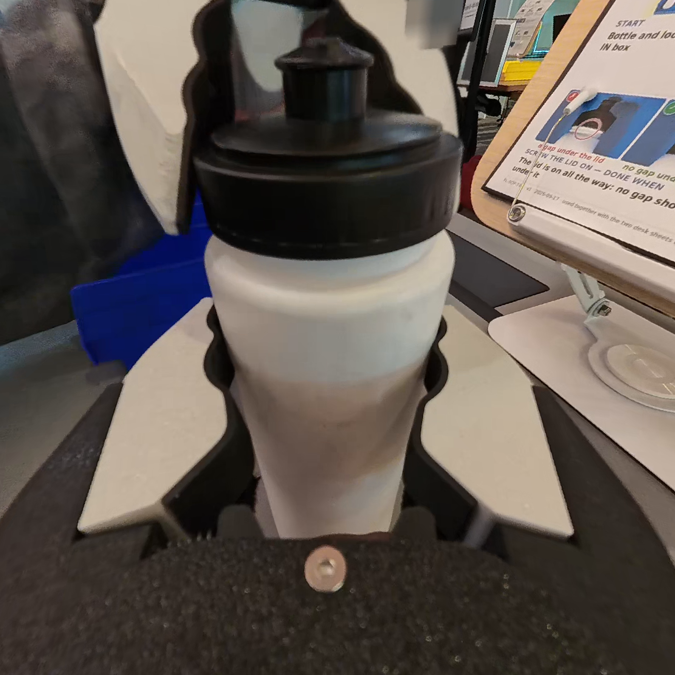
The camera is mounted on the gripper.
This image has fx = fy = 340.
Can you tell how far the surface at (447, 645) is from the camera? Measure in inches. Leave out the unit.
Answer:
1.7
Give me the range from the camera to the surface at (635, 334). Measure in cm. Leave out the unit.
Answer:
34.2
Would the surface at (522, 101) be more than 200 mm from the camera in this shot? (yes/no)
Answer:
yes
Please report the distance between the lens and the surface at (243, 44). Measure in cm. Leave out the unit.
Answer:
12.6
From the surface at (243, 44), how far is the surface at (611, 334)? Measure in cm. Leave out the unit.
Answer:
38.3
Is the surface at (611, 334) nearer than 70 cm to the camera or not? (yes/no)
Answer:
yes
